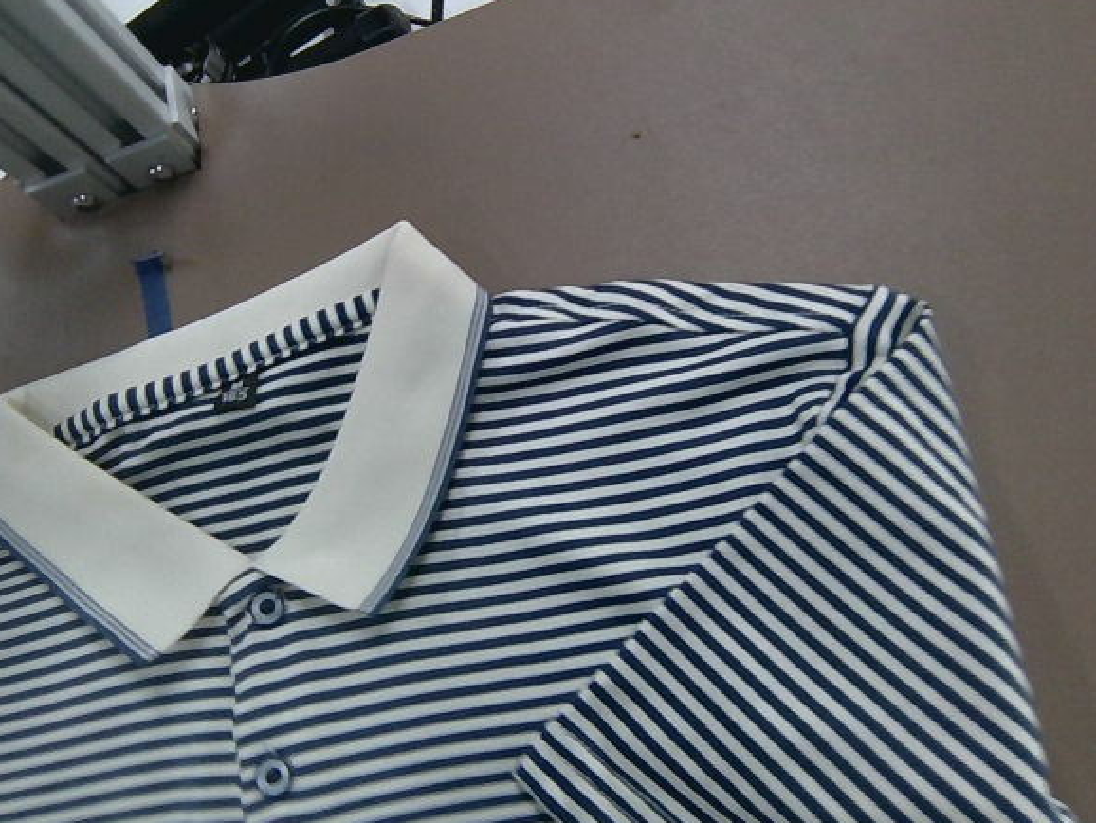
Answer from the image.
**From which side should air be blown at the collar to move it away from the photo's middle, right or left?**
right

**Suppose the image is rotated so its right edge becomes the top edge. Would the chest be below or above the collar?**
above

